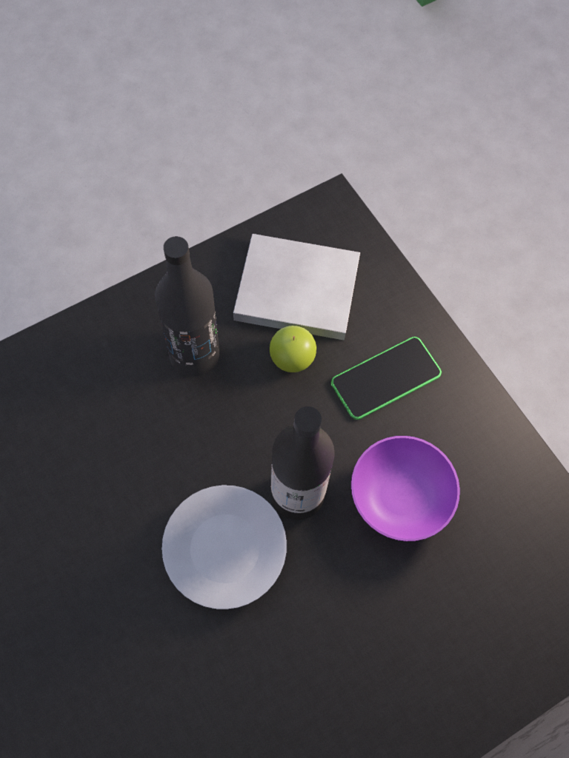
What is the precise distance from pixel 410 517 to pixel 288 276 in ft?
1.343

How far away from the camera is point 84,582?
1.154 meters

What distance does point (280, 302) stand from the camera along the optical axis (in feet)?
4.267

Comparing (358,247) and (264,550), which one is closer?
(264,550)

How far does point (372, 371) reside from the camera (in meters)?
1.278

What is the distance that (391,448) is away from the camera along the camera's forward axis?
3.982ft

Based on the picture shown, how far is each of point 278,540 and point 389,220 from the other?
138.1 cm

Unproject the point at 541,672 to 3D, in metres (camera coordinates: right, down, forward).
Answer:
(0.338, 0.386, 1.122)

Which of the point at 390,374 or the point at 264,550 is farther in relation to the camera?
the point at 390,374

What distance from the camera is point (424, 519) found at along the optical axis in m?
1.191

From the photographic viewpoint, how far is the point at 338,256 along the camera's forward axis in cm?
133.5

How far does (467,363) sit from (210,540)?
46.8cm

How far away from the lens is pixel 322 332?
4.253ft

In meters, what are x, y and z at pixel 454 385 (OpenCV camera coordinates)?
(0.255, 0.009, 1.281)

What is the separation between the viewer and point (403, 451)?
3.995 ft

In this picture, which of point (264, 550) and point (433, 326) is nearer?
point (264, 550)

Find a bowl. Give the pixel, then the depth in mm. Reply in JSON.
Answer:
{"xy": [405, 488], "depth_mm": 1212}

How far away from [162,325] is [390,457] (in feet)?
1.219

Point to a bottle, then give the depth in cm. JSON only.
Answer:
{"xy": [187, 312], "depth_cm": 109.9}
